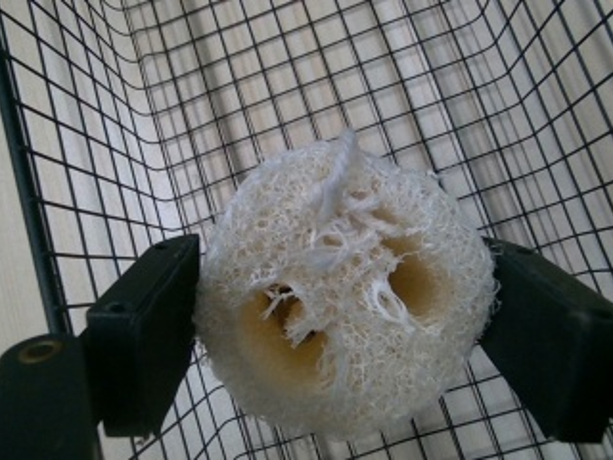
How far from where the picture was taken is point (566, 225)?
15.6cm

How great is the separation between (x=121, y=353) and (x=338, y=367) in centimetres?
3.6

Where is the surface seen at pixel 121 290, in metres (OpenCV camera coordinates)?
(-0.031, 0.010, 0.069)

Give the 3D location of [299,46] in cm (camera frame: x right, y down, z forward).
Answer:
(-0.3, -7.7, 17.5)

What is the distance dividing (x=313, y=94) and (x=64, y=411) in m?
0.149

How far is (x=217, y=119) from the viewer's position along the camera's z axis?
0.176 metres

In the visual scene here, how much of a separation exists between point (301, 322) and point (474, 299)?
0.030 meters

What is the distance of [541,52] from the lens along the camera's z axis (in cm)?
16.3

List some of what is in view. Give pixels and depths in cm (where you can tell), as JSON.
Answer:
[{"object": "loofah", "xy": [345, 296], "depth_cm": 7.1}, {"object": "basket", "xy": [560, 115]}]

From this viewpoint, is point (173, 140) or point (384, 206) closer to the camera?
point (384, 206)

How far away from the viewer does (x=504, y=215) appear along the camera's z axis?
0.159m

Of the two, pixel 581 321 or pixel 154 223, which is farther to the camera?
pixel 154 223

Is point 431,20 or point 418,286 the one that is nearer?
point 418,286

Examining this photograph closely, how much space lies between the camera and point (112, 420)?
0.218 ft

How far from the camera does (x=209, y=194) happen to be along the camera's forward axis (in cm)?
17.4

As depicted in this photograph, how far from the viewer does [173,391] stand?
0.076m

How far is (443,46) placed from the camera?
16.8 centimetres

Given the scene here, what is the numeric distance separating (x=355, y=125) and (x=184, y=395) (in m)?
0.130
